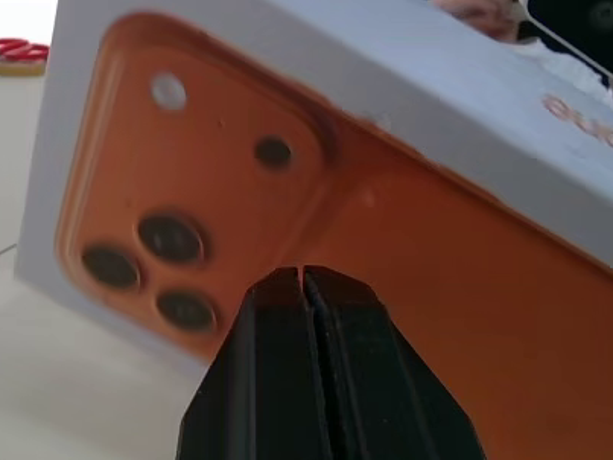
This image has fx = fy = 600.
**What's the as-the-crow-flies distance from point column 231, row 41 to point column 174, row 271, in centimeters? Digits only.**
4.6

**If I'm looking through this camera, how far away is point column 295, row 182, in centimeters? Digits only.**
10.3

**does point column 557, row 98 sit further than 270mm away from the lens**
no

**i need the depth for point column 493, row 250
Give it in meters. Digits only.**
0.101

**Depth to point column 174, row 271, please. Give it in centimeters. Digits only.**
11.7

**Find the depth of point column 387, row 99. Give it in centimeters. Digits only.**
9.5

